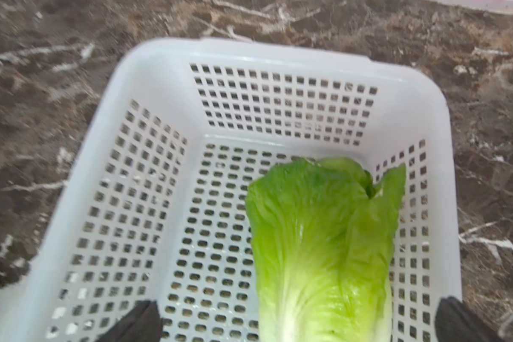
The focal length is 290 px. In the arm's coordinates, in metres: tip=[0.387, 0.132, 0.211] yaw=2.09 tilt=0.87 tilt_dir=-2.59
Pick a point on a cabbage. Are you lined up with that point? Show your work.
Cabbage: pixel (323, 270)
Going straight down, the gripper lands at: (298, 297)
Error right in the image ≈ 0.016 m
Error up in the image ≈ 0.015 m
Image right, in the arm's axes = (cos(yaw), sin(yaw)) = (cos(2.09), sin(2.09)) = (-0.496, 0.868)
Image up, in the arm's axes = (-sin(yaw), cos(yaw)) = (-0.868, -0.496)
Move = error right · image right + error up · image up = 0.016 · (-0.496, 0.868) + 0.015 · (-0.868, -0.496) = (-0.021, 0.006) m
Target = tip + move = (0.387, 0.132) + (-0.021, 0.006) = (0.366, 0.138) m
Length of the move = √((-0.021)² + 0.006²) = 0.022 m
Lined up (within 0.02 m)? 0.022 ≥ 0.02, so no
